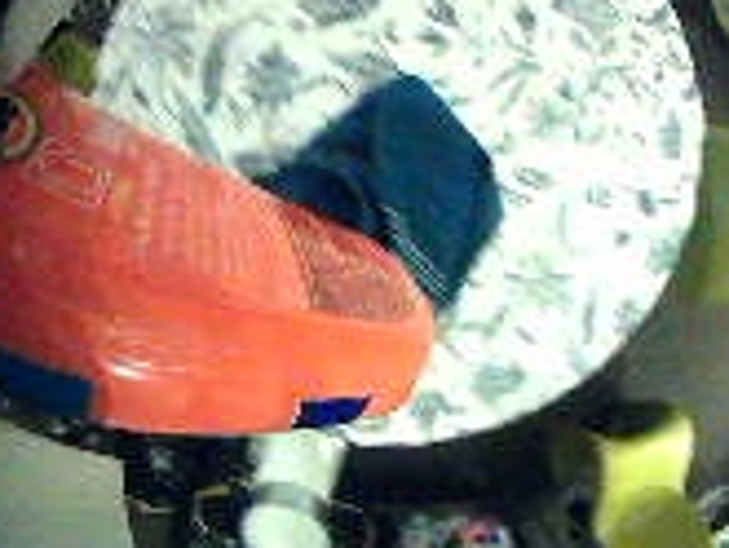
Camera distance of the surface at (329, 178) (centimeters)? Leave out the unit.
31.2
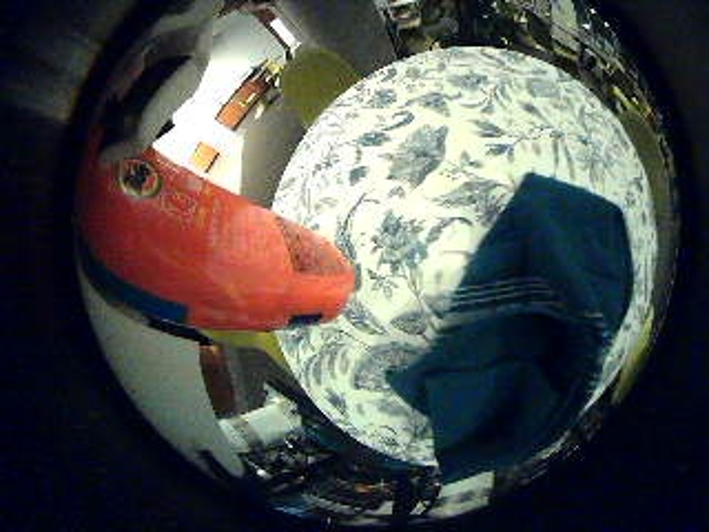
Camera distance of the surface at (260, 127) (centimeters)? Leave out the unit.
242.1
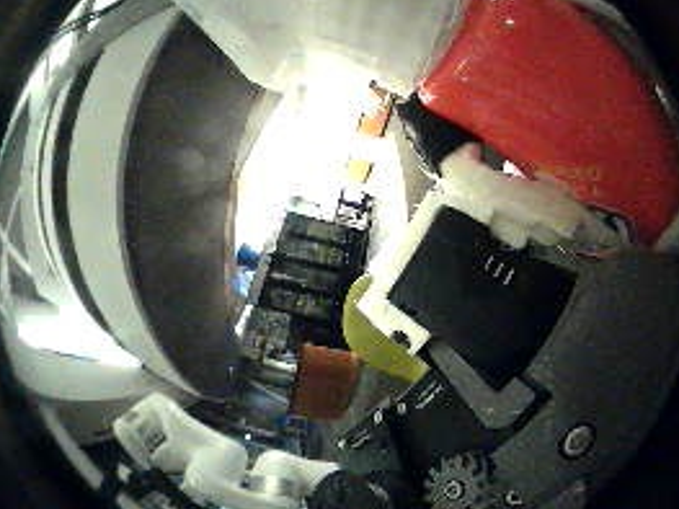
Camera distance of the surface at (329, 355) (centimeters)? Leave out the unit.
260.9
